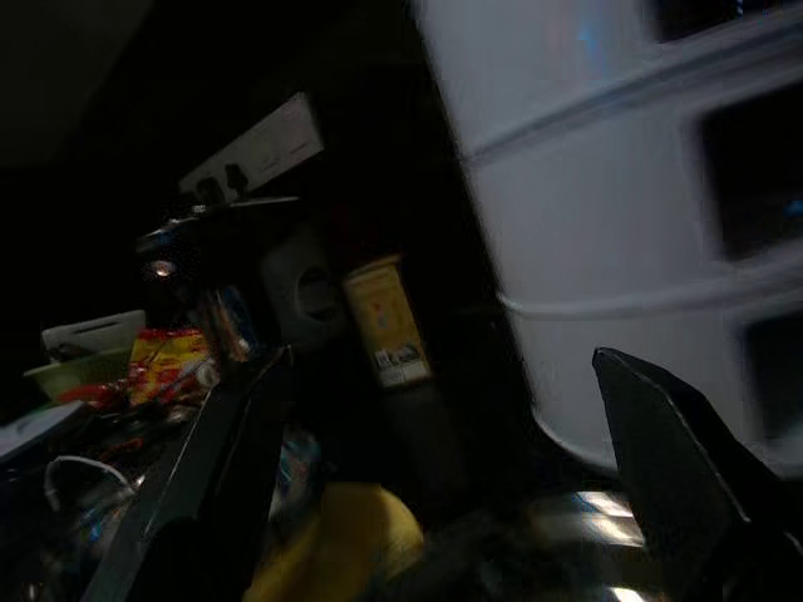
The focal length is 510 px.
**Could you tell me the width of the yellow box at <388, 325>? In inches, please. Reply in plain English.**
The width across the yellow box at <388, 325> works out to 3 inches.

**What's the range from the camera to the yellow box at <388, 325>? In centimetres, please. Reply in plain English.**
In this image, the depth of the yellow box at <388, 325> is roughly 60 centimetres.

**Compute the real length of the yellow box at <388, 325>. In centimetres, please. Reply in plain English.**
Lengthwise, the yellow box at <388, 325> comes in at around 15 centimetres.

